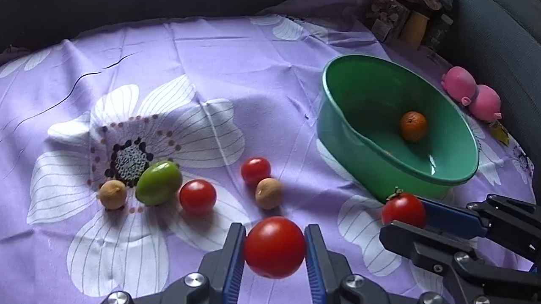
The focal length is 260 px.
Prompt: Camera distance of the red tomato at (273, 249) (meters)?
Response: It's about 0.10 m away.

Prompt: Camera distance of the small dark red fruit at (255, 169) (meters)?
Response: It's about 0.23 m away.

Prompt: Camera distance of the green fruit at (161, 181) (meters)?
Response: It's about 0.20 m away.

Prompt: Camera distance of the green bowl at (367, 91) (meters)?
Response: It's about 0.35 m away.

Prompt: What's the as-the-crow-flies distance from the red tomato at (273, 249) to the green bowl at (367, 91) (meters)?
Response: That's roughly 0.31 m.

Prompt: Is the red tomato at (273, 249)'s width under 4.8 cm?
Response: yes

